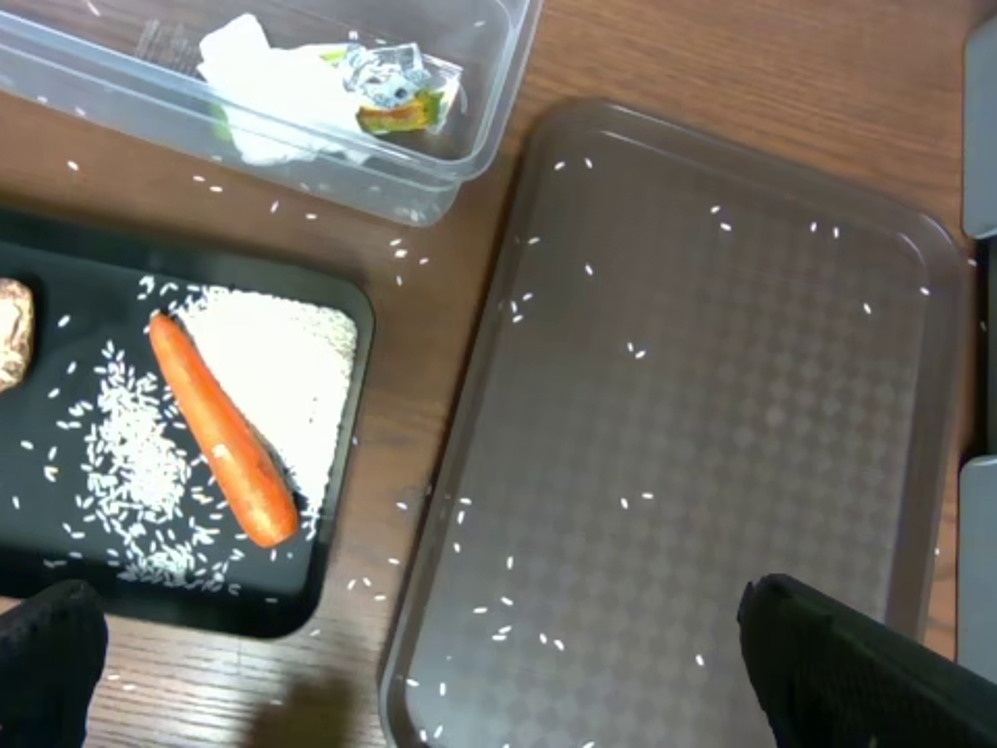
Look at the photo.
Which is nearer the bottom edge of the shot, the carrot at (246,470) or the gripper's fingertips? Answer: the gripper's fingertips
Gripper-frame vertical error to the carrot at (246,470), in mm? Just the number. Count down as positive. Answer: 125
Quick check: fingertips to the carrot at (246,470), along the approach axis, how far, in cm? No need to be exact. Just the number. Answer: 22
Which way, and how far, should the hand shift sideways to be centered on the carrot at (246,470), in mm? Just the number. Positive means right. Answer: -92
